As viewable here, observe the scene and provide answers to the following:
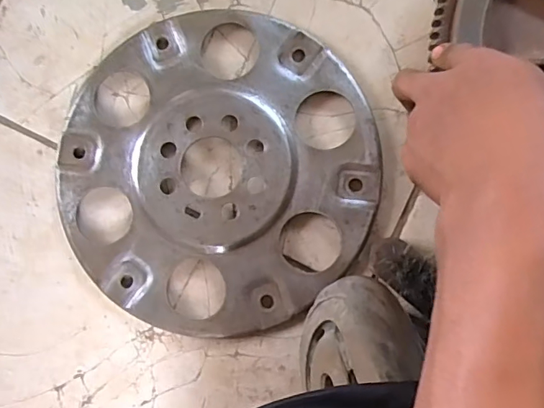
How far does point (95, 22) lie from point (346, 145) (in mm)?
240

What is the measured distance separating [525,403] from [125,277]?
30.8 centimetres

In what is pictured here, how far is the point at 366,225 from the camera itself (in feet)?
1.298

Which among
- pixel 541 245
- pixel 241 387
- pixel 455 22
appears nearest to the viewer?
pixel 541 245

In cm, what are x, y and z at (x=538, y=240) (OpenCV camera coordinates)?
(10.5, 1.4, 20.0)

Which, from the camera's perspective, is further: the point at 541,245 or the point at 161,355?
the point at 161,355

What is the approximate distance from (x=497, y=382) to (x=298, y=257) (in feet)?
0.740

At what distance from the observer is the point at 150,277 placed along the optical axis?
405 mm

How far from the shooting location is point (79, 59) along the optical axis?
16.67 inches

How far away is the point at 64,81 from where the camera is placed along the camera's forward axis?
424 mm

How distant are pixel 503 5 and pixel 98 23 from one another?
12.75 inches

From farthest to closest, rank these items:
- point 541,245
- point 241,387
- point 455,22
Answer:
point 241,387 > point 455,22 > point 541,245

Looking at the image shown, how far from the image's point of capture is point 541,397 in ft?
0.604

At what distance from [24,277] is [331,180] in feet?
0.884

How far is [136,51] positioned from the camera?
16.34 inches

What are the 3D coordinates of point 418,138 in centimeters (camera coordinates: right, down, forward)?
(8.1, -3.6, 28.0)

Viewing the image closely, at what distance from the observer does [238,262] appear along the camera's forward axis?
396 millimetres

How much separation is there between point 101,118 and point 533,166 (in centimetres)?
32.7

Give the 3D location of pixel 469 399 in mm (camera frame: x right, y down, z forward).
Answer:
(74, 73, 190)

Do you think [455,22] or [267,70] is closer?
[455,22]

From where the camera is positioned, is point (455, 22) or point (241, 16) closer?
point (455, 22)

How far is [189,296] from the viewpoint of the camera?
1.340 feet

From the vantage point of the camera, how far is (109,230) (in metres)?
0.410
